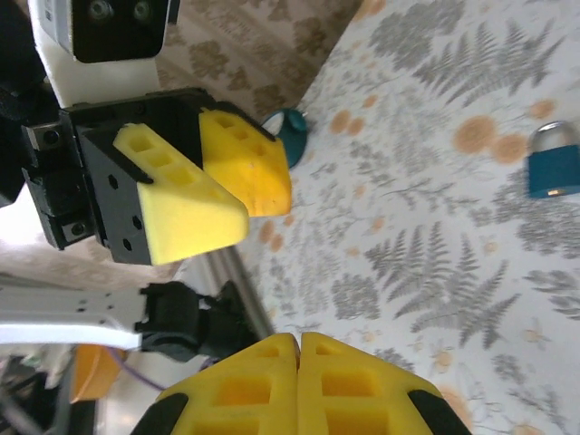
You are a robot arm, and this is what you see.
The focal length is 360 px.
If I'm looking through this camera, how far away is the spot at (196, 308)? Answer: 0.454 m
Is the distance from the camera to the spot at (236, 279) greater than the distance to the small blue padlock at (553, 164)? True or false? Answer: True
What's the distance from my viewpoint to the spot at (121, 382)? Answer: 0.825 m
